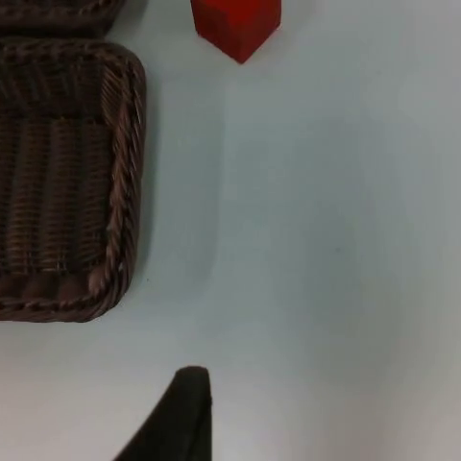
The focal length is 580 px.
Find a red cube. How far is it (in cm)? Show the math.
Location: (234, 22)
Endpoints: (197, 32), (273, 32)
Span in pixels = 273 - 197 = 76 px
Physical span: about 6.0 cm
Distance from the camera = focal length * physical span / span in pixels = 580 * 6.0 / 76 = 45.8 cm
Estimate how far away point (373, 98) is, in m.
0.46
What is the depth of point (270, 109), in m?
0.46
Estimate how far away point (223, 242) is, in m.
0.42
